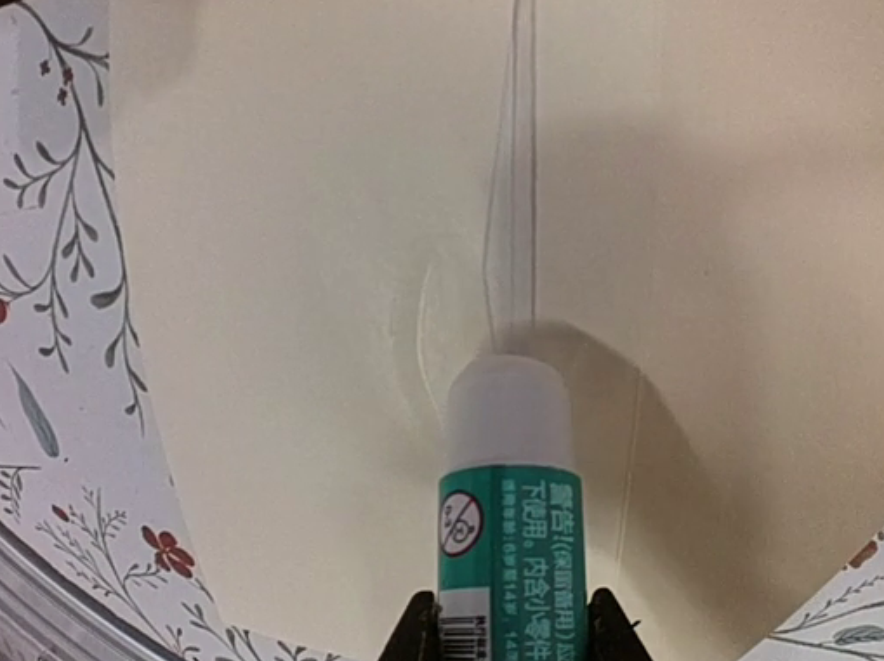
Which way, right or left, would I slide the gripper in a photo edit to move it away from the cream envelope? Left.
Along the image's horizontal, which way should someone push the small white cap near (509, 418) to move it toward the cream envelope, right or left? Right.
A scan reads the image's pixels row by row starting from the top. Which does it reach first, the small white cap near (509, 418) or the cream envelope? The cream envelope.
